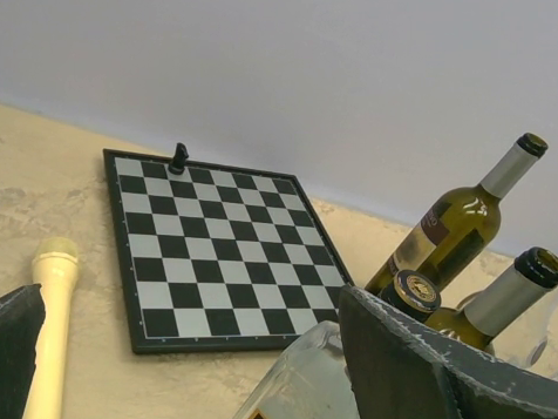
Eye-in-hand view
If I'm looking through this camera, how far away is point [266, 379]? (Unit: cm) Approximately 35 cm.
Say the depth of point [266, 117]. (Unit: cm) Somewhere near 77 cm.
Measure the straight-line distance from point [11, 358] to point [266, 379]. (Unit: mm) Close to 257 mm.
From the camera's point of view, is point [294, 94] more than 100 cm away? no
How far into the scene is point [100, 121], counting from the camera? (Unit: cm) Looks like 73 cm.
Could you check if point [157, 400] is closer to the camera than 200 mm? no
